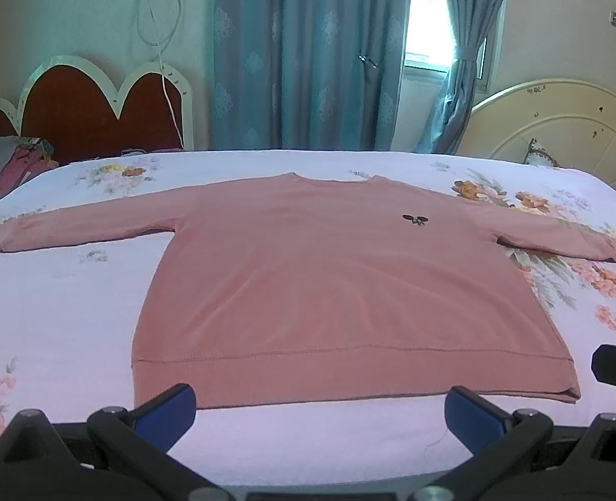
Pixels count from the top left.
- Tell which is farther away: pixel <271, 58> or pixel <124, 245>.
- pixel <271, 58>
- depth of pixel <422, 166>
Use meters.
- ~0.9 m
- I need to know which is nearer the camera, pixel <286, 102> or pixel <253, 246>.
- pixel <253, 246>
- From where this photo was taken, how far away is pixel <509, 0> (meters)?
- ~1.5 m
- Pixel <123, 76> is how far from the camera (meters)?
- ~1.7 m
